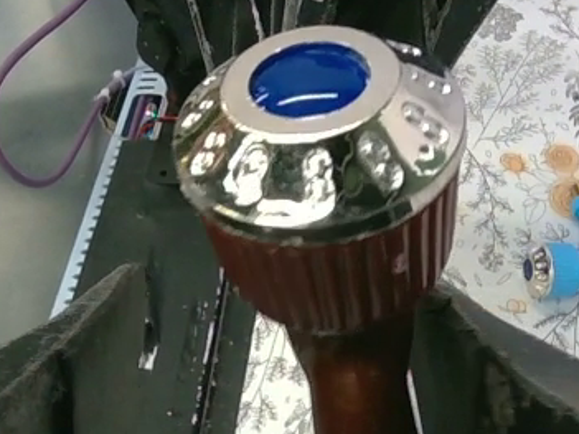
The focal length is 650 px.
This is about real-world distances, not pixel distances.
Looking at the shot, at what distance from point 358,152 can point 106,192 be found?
503 mm

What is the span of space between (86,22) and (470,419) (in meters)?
0.675

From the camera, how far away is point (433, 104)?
0.074 metres

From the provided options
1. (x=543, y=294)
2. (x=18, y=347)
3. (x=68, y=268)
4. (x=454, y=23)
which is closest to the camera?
(x=18, y=347)

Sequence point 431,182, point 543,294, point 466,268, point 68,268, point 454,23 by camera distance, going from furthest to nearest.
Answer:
1. point 68,268
2. point 466,268
3. point 543,294
4. point 454,23
5. point 431,182

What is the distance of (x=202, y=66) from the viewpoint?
19.74 inches

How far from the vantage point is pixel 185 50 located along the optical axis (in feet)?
1.559

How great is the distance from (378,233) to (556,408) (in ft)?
0.091

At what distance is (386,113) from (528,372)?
41 mm

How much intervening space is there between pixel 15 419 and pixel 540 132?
52.9cm

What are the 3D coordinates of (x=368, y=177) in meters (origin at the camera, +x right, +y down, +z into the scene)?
(0.009, -0.004, 0.071)

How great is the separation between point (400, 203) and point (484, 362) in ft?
0.116

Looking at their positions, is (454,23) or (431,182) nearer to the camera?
(431,182)

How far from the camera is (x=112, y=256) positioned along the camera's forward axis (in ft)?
1.670

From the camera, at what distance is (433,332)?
0.404 feet

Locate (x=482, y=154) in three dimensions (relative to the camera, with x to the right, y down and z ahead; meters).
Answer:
(0.159, -0.052, 0.532)

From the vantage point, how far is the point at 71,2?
27.30 inches

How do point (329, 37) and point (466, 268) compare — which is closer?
point (329, 37)

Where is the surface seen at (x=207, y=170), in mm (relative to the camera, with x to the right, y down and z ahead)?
(-10, -5, 76)

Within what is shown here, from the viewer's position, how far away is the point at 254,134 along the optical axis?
0.243 feet

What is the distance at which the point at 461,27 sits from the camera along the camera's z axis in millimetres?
159

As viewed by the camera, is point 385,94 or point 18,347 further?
point 18,347

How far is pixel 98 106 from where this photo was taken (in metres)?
0.596
